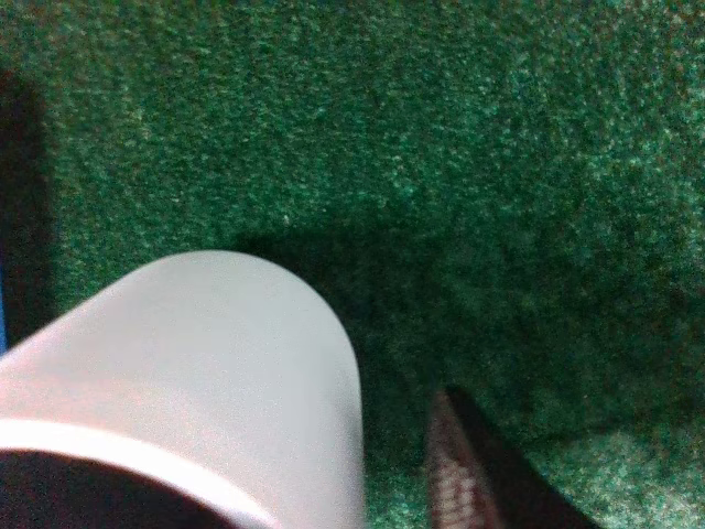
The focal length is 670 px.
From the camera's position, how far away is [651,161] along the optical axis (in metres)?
0.158

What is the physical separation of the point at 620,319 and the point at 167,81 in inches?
4.93

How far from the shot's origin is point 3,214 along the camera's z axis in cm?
17.6

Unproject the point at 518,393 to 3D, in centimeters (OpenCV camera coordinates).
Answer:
(4.2, 3.3, 17.3)

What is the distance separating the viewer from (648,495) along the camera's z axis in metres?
0.176

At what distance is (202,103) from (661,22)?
10.8cm

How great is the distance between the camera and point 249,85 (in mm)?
163

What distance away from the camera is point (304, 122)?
16.3 cm

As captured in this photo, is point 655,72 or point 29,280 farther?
point 29,280

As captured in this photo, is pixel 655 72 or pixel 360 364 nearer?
pixel 655 72

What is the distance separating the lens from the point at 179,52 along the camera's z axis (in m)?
0.163

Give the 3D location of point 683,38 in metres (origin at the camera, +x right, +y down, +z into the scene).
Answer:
(0.074, -0.051, 0.152)

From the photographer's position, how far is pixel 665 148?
15.8 cm

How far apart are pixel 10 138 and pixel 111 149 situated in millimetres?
27

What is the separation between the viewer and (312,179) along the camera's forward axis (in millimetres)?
166

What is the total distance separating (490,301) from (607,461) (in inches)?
2.06

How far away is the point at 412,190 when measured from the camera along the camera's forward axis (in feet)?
0.540

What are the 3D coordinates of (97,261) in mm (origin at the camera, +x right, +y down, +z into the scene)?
(-67, -1, 176)

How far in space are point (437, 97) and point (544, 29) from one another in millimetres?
28
